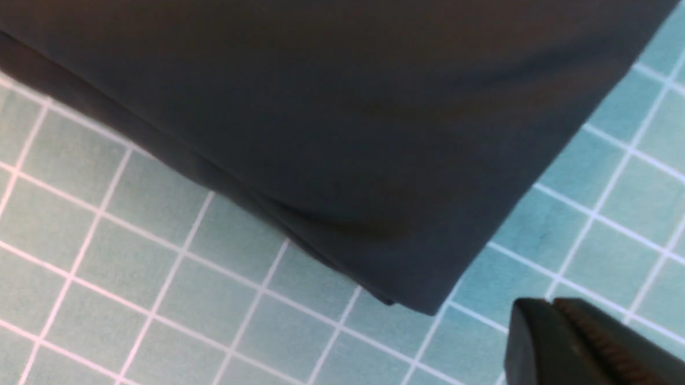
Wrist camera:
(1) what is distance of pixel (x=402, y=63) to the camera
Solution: 264 mm.
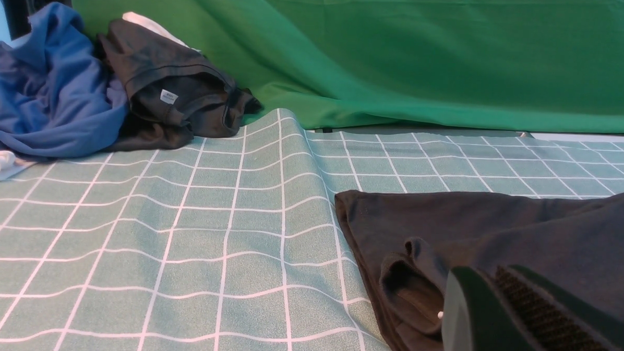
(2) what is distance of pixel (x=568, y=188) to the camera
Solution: 542 mm.
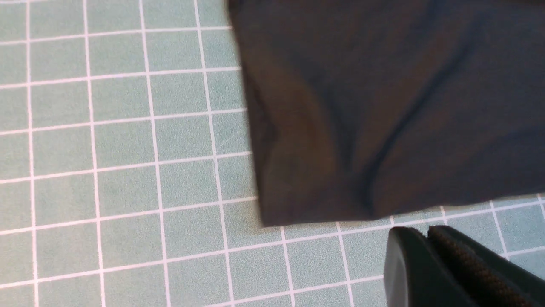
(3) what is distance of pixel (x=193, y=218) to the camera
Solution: 316 mm.
